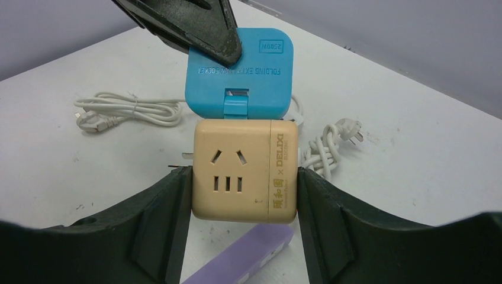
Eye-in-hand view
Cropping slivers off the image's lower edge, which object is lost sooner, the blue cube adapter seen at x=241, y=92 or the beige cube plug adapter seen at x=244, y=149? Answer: the beige cube plug adapter
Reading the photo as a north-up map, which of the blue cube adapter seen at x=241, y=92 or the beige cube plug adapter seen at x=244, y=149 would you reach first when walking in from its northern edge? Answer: the blue cube adapter
